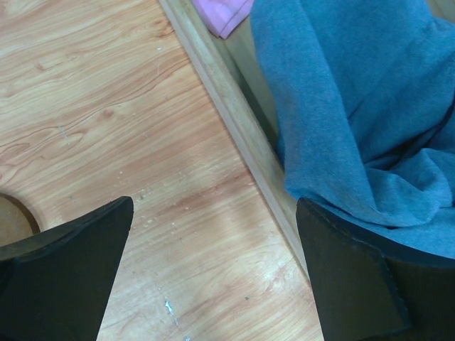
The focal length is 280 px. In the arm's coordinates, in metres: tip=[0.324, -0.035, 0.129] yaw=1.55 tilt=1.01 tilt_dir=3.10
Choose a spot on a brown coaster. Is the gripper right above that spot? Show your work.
Brown coaster: at (18, 223)
Where the gripper would land: (215, 206)
Error right in the image ≈ -0.177 m
Error up in the image ≈ -0.016 m
Image right, in the arm's axes = (cos(yaw), sin(yaw)) = (cos(1.55), sin(1.55)) = (0.021, 1.000)
Image up, in the arm's axes = (-sin(yaw), cos(yaw)) = (-1.000, 0.021)
Move = error right × image right + error up × image up = -0.177 × (0.021, 1.000) + (-0.016) × (-1.000, 0.021) = (0.012, -0.177) m
Target = tip + move = (0.324, -0.035) + (0.012, -0.177) = (0.336, -0.212) m
Distance to move = √(0.012² + (-0.177)²) = 0.177 m
Lined up (within 0.02 m)? 0.177 ≥ 0.02, so no
